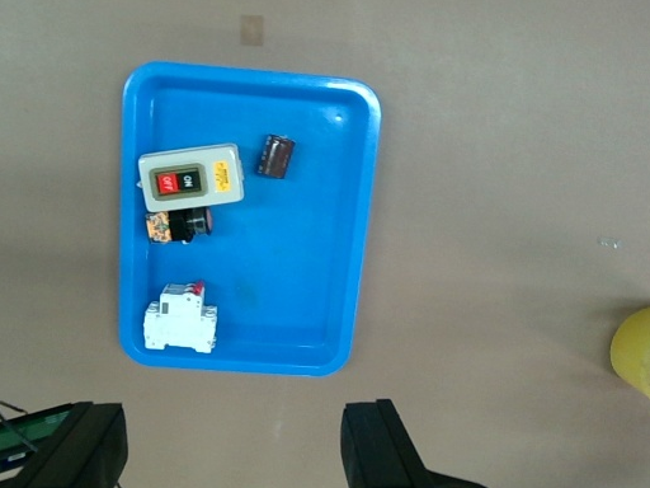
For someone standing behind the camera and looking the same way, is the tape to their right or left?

Right.

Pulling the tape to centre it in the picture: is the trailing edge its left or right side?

Right.

